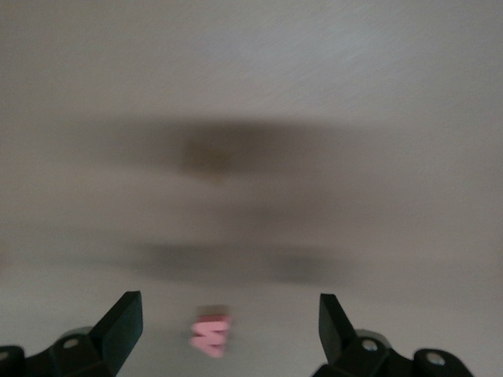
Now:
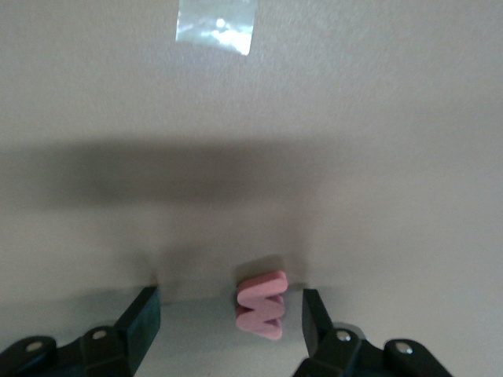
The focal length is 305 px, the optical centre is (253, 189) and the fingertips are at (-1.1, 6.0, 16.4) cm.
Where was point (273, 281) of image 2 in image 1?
[219, 322]
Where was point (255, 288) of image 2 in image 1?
[206, 323]
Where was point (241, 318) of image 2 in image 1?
[193, 339]
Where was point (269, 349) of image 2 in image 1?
[211, 362]
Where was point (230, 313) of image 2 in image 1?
[188, 334]
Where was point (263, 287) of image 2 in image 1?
[212, 324]
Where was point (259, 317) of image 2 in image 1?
[206, 341]
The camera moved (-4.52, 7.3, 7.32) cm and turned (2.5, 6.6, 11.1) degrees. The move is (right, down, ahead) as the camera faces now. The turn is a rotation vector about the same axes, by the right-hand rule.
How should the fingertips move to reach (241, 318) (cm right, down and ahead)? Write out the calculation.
In image 1: (193, 339)
Lens distortion: small
Corrected for the turn = (193, 339) rotated by (-2.5, -6.6, -11.1) degrees = (187, 373)
Disparity in y = 373 - 318 = 55 px
Pixels from centre = 373 - 189 = 184 px
Depth = (focal length · move down - pixels from centre · move ahead) / disparity = (305 · 7.3 - 184 · 7.32) / 55 = (2226.5 - 1346.88) / 55 = 879.62 / 55 = 16.0 cm
Right of the camera = (x - centre x) · depth / focal length = (241 - 253) · 16.0 / 305 = -0.6 cm
Down from the camera = (y - centre y) · depth / focal length = (318 - 189) · 16.0 / 305 = 6.8 cm
From the fingertips = (right, down, depth) - fingertips = (-0.6, 6.8, 16.0) - (-1.1, 6.0, 16.4) = (0.5, 0.8, -0.4) cm
Is that point where the fingertips would close? yes
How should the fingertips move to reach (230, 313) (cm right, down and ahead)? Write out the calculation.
In image 1: (188, 334)
Lens distortion: small
Corrected for the turn = (188, 334) rotated by (-2.5, -6.6, -11.1) degrees = (181, 369)
Disparity in y = 369 - 313 = 56 px
Pixels from centre = 369 - 189 = 180 px
Depth = (focal length · move down - pixels from centre · move ahead) / disparity = (305 · 7.3 - 180 · 7.32) / 56 = (2226.5 - 1317.6) / 56 = 908.9 / 56 = 16.2 cm
Right of the camera = (x - centre x) · depth / focal length = (230 - 253) · 16.2 / 305 = -1.2 cm
Down from the camera = (y - centre y) · depth / focal length = (313 - 189) · 16.2 / 305 = 6.6 cm
From the fingertips = (right, down, depth) - fingertips = (-1.2, 6.6, 16.2) - (-1.1, 6.0, 16.4) = (-0.1, 0.6, -0.2) cm
Is that point where the fingertips would close? yes
